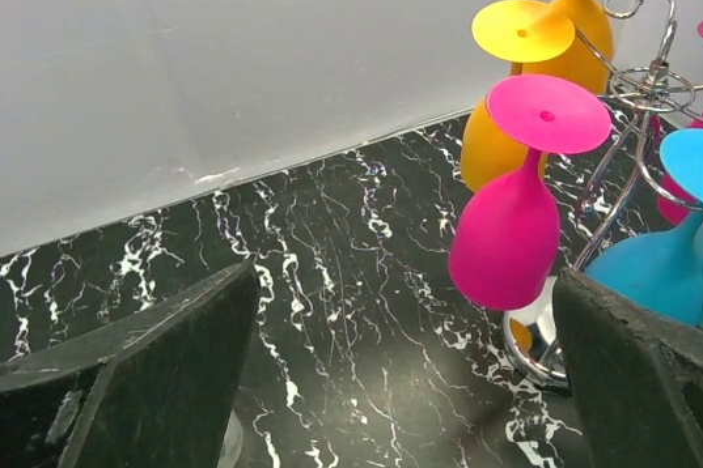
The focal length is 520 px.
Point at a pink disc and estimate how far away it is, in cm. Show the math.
Pixel: (547, 114)
Edges: (489, 91), (608, 136)
Size in pixels = sqrt((608 - 489)**2 + (136 - 91)**2) = 127 px
Actual size ~ 7.5 cm
Depth = focal length * actual size / size in pixels = 520 * 7.5 / 127 = 30.7 cm
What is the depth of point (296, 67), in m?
0.737
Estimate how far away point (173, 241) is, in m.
0.694
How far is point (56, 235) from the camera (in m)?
0.703
